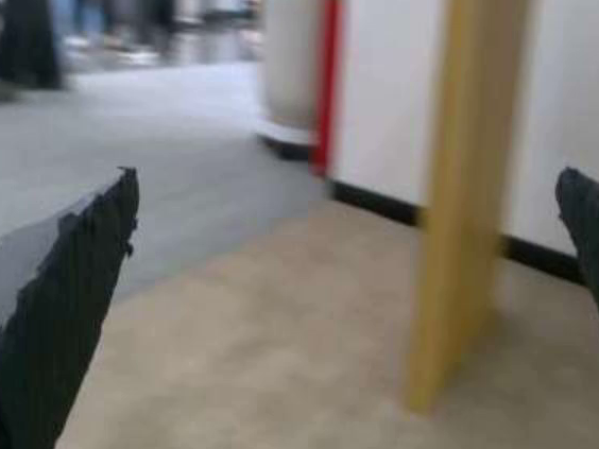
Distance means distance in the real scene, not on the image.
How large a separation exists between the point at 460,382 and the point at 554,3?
0.707 meters

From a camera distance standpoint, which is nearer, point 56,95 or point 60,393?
point 60,393

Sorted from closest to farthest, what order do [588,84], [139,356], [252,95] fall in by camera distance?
[139,356]
[588,84]
[252,95]

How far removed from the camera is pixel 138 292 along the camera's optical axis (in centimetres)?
104.2

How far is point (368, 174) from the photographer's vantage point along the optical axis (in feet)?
4.857

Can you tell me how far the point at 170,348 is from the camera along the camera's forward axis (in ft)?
2.912

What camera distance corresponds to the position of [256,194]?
1.579 meters

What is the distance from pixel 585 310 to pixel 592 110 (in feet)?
1.092

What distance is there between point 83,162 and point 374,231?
979 mm

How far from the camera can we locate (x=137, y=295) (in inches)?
40.53

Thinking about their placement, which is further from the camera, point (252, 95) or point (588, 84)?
point (252, 95)

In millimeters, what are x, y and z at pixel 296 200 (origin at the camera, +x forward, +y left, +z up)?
(1568, 8, 55)

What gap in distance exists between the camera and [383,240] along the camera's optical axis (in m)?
1.328

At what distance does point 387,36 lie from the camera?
54.81 inches

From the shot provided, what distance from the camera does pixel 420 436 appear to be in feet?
2.452

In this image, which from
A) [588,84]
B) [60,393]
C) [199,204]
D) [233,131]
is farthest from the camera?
[233,131]

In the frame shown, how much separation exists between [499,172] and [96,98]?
2196 millimetres

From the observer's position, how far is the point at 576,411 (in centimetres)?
81.0

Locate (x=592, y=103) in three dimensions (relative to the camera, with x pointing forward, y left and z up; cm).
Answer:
(111.9, -65.2, 20.2)

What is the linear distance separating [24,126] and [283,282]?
4.630 feet

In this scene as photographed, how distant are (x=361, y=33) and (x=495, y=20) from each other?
707 millimetres

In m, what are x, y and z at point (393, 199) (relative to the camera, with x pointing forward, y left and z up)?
(1.442, -0.264, 0.053)

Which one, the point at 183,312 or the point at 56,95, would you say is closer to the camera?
the point at 183,312
